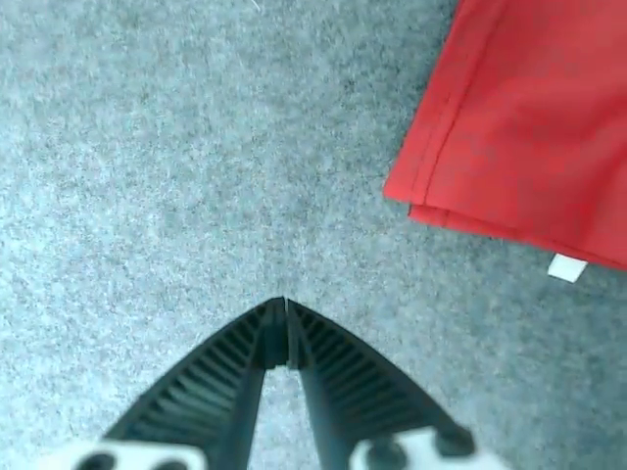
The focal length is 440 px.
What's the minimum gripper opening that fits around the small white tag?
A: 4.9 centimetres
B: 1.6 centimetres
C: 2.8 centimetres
B

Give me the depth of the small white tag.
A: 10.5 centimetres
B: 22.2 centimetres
B

